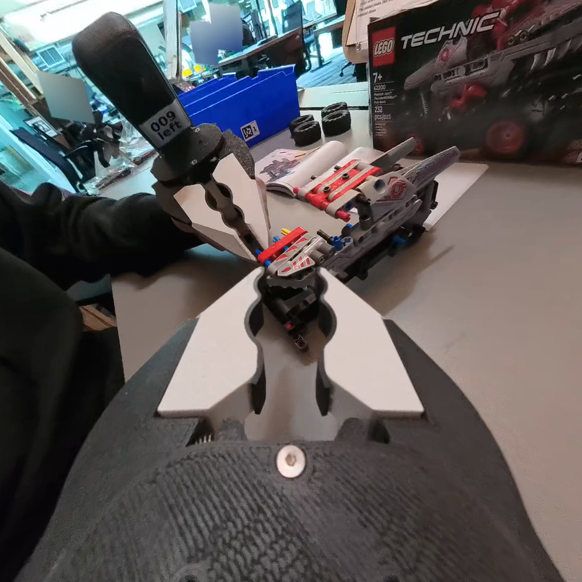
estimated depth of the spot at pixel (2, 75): 3.275 m
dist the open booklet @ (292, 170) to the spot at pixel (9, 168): 5.725 m
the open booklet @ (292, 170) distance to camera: 0.379 m
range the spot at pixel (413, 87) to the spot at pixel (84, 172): 3.956 m
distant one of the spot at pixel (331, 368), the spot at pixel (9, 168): the spot at pixel (9, 168)
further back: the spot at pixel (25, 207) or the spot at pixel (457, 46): the spot at pixel (25, 207)
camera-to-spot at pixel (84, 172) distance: 2.964 m
